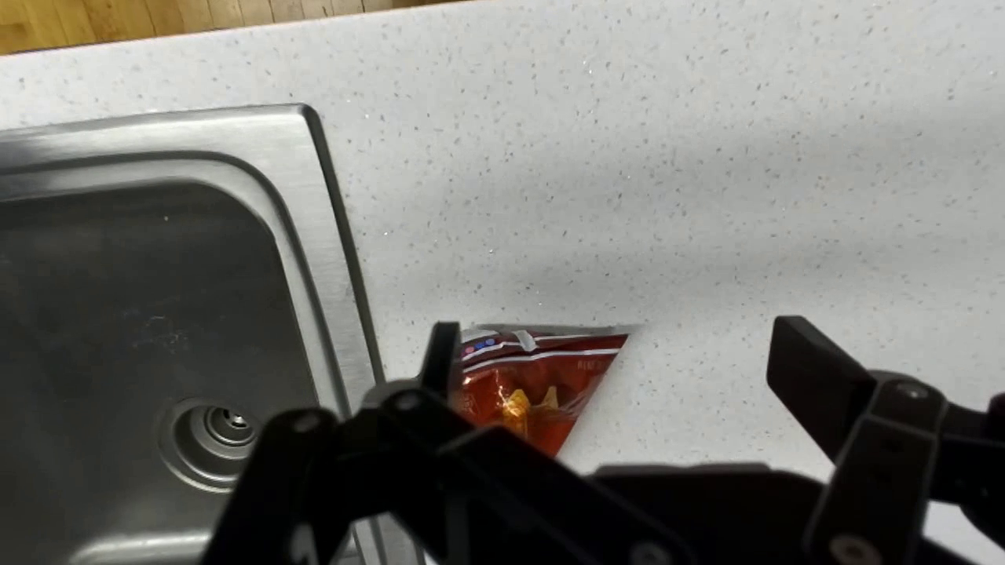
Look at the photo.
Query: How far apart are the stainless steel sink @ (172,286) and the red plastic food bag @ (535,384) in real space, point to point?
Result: about 366 mm
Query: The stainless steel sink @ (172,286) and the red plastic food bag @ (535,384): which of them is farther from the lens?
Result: the stainless steel sink
